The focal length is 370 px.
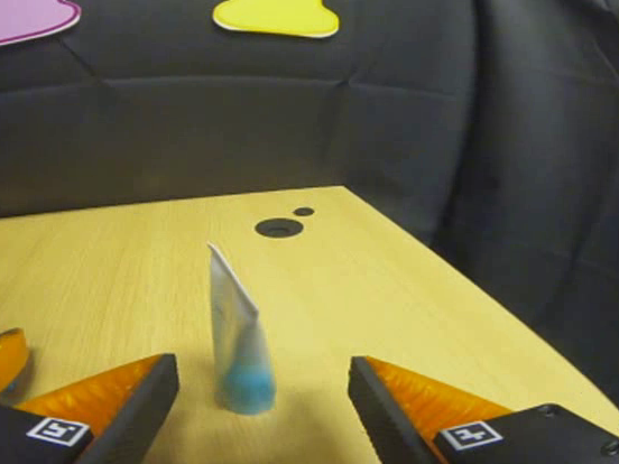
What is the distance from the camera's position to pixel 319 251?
1.253 feet

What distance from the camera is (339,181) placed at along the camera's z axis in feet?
1.874

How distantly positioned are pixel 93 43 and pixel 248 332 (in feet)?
1.320

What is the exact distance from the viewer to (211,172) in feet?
1.562

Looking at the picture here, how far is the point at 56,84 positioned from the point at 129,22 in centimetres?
12.1

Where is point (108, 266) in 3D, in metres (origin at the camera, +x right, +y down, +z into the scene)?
(-0.205, 0.041, 0.322)

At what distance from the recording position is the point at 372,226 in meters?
0.445

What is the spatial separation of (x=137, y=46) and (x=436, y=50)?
45.8cm

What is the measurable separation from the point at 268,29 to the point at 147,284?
371mm

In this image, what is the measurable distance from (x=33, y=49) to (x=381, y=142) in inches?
20.65

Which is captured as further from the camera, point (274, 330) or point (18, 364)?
point (274, 330)

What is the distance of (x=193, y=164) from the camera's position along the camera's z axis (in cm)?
45.8

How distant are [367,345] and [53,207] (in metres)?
0.449

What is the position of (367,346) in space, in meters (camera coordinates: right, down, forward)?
(0.045, 0.097, 0.252)

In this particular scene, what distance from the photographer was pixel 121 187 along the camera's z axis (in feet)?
1.427

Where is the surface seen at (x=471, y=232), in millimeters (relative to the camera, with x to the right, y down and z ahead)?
(323, 1, 658)

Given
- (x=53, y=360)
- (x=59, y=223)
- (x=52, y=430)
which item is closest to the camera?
(x=52, y=430)

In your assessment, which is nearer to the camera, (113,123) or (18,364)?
(18,364)

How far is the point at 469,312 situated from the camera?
0.290 metres

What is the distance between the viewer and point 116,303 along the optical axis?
0.273m

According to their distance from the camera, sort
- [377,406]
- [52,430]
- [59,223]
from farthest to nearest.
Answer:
[59,223] > [377,406] > [52,430]

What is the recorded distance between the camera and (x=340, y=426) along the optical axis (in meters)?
0.185

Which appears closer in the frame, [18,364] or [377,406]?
[377,406]
